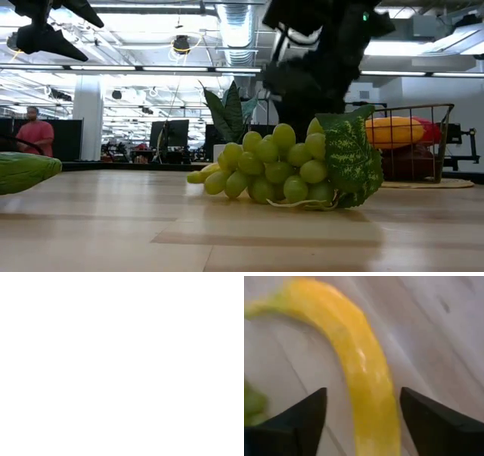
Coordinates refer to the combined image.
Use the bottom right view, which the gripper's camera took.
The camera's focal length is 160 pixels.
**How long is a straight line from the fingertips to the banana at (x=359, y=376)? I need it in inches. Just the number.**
0.5

